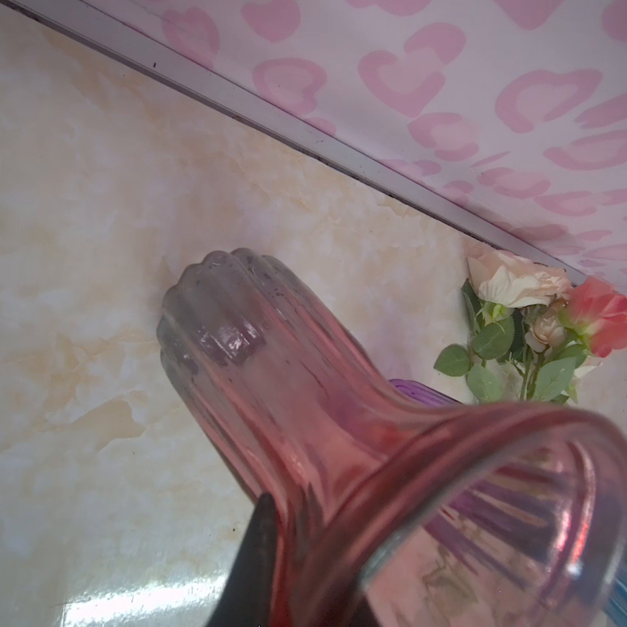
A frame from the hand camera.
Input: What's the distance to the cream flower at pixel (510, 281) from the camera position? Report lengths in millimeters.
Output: 364 mm
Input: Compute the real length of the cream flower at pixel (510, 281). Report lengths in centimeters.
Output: 11.0 cm
